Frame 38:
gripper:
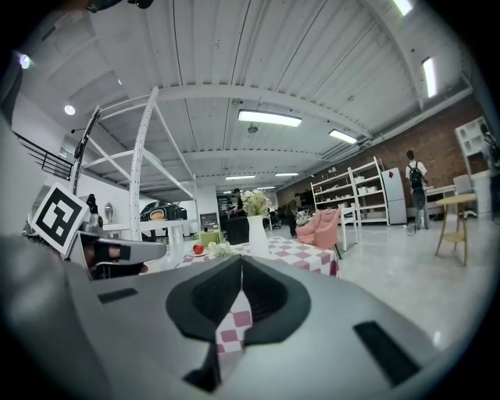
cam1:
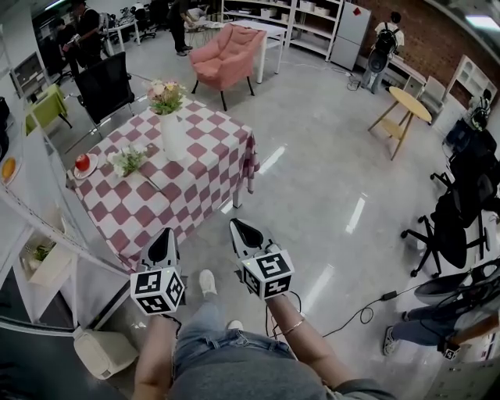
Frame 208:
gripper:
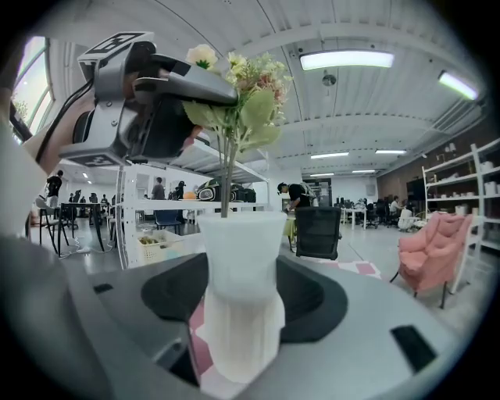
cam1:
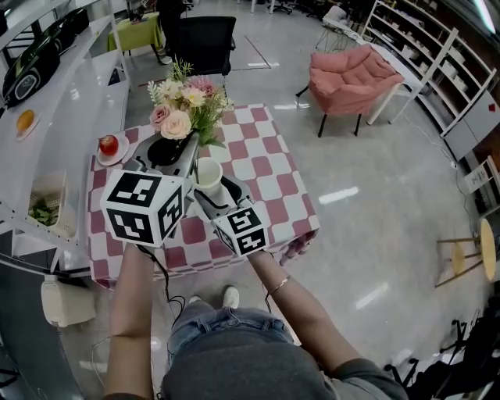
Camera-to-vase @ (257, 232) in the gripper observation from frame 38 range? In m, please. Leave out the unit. 0.53
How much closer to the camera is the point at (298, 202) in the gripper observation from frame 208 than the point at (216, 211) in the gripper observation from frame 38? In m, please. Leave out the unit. 3.52
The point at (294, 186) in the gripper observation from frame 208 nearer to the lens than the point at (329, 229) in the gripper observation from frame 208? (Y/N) N
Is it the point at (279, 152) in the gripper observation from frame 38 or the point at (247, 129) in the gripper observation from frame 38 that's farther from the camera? point at (279, 152) in the gripper observation from frame 38
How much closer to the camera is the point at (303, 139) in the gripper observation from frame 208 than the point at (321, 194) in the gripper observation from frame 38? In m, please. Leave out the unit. 1.91
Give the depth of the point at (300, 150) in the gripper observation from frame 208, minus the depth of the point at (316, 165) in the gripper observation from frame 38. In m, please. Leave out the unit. -1.30
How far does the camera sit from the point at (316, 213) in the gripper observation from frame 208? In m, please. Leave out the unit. 1.13
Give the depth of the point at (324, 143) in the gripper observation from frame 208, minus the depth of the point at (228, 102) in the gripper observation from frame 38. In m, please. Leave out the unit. 1.42
